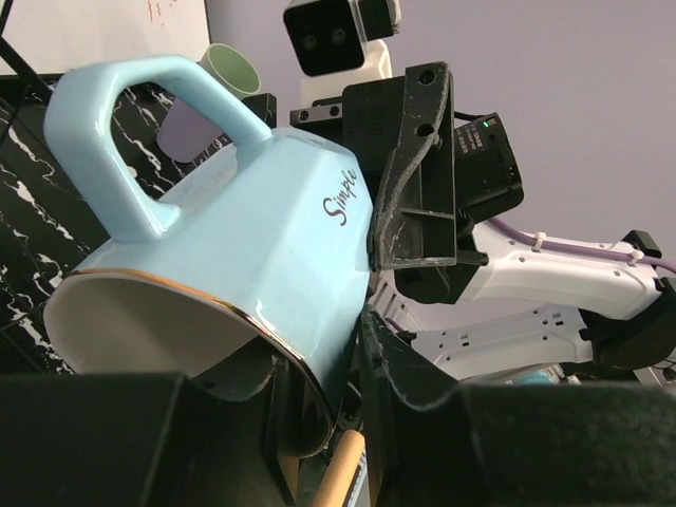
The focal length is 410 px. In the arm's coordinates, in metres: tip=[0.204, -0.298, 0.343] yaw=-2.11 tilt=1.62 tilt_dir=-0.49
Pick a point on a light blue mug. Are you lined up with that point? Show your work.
Light blue mug: pixel (249, 250)
Where the gripper would land, going straight down: (334, 310)
Offset right in the picture ≈ -0.046 m
Offset up in the picture ≈ -0.013 m, after correcting for the viewing angle (in raw pixels, the point is above the landing spot)
Picture right, in the arm's axes = (cos(yaw), sin(yaw)) = (cos(-2.11), sin(-2.11)) = (-0.513, -0.858)
Picture up, in the arm's axes = (-sin(yaw), cos(yaw)) = (0.858, -0.513)
Move = offset right · picture right + offset up · picture up = -0.046 · (-0.513, -0.858) + (-0.013) · (0.858, -0.513) = (0.012, 0.046) m
Goal = tip + move = (0.204, -0.298) + (0.012, 0.046) = (0.216, -0.252) m
Length of the move = √(0.012² + 0.046²) = 0.048 m
Lined up (within 0.02 m)? 0.048 ≥ 0.02, so no
